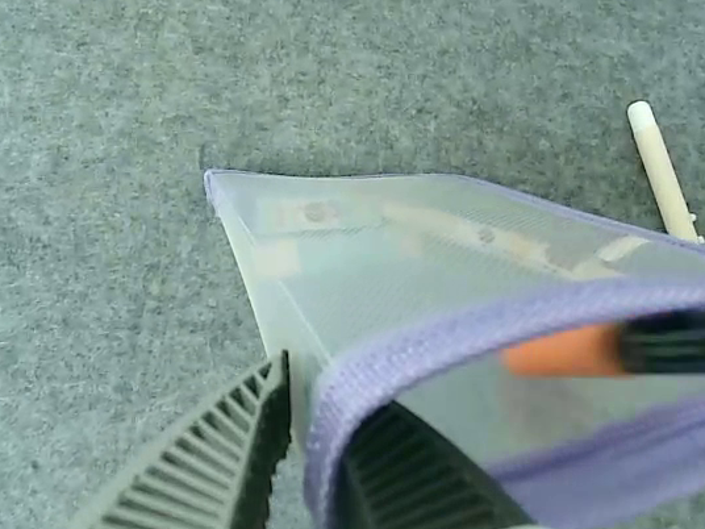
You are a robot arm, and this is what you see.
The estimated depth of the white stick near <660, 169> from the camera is 0.316 metres.
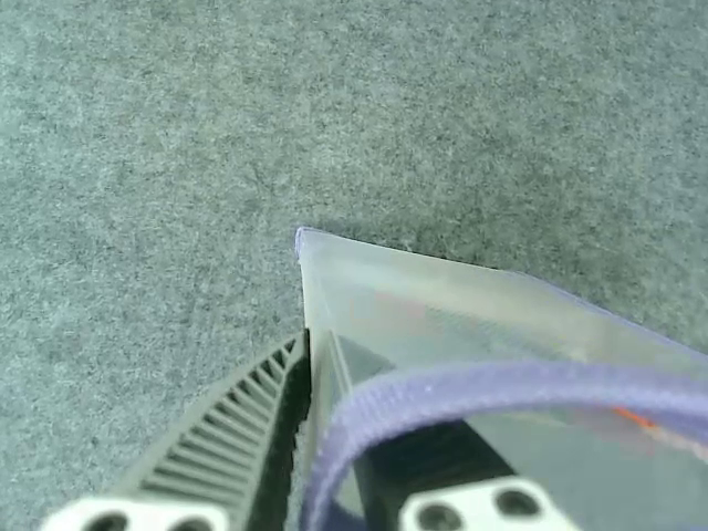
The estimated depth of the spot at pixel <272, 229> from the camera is 0.283 metres.
